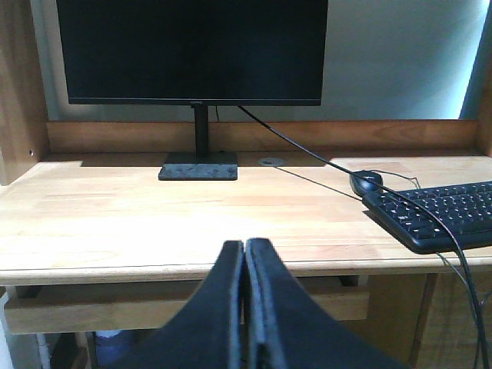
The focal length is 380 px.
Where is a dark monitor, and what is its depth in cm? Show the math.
Location: (192, 50)
Edges: (67, 90), (321, 90)
Size in the image = 321 - 67 = 254 px
Real size ≈ 52.9 cm
Distance = focal length * real size / size in the image = 380 * 52.9 / 254 = 79.1 cm
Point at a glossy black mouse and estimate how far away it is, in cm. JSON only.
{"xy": [365, 184], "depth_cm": 75.2}
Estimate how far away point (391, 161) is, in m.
0.962
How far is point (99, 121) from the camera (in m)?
0.973
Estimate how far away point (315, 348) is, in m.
0.064
